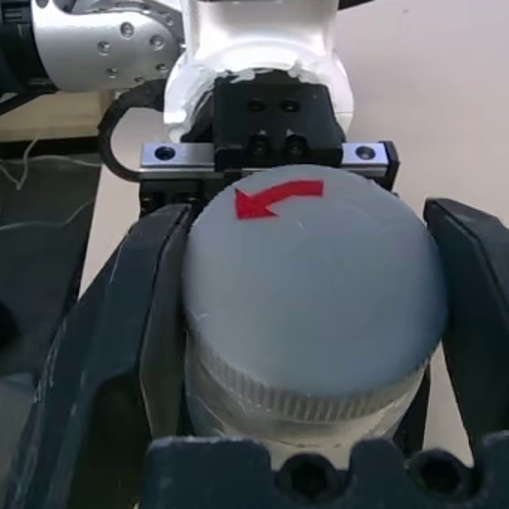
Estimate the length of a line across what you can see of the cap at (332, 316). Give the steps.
Real span ≈ 4.6 cm
Endpoints: (184, 306), (443, 324)
Apparent span = √((443 - 184)² + (324 - 306)²) = 260 px
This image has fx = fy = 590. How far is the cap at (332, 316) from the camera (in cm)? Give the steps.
Depth = focal length × real span / apparent span = 590 × 4.6 / 260 = 10.4 cm
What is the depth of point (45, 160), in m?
1.153
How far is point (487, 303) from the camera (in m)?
0.092
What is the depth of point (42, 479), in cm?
6.5
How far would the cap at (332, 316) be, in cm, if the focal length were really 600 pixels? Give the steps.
Depth = focal length × real span / apparent span = 600 × 4.6 / 260 = 10.6 cm
